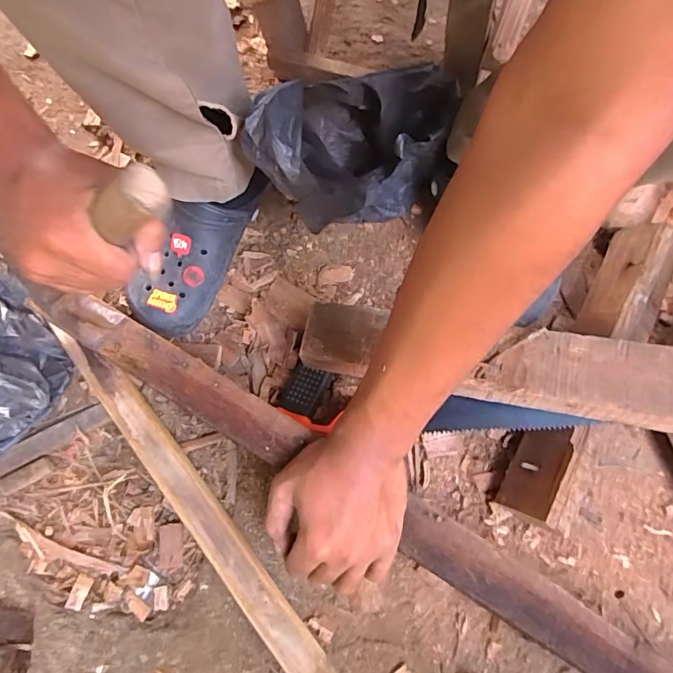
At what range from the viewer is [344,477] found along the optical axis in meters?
0.348

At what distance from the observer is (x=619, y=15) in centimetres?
16.3

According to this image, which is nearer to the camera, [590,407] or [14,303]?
[590,407]

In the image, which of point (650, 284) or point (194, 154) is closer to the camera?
point (194, 154)

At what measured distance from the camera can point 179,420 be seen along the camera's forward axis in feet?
1.566

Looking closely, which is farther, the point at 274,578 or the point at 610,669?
the point at 274,578

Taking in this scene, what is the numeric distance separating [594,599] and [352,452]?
26.5 cm

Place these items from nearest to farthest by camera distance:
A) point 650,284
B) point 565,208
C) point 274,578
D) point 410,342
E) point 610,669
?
point 565,208 < point 410,342 < point 610,669 < point 274,578 < point 650,284

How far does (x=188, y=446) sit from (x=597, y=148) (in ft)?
1.362

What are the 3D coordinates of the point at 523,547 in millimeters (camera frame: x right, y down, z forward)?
(161, 186, 445)

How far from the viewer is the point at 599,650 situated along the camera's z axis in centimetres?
37.0

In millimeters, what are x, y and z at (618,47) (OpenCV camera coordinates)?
(93, -98, 167)

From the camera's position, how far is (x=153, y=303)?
457 millimetres

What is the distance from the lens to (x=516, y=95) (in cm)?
21.0

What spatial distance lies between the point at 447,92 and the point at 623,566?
470 mm

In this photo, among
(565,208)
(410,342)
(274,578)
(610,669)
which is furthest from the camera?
(274,578)

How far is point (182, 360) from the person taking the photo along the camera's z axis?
0.407m

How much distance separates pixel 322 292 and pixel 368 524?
0.854 ft

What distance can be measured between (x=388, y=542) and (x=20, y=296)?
44.0 cm

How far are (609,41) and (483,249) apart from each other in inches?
3.52

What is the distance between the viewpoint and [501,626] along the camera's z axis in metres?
0.426

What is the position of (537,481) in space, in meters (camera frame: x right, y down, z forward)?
(0.163, 0.120, 0.417)

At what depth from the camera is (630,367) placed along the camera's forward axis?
0.398m
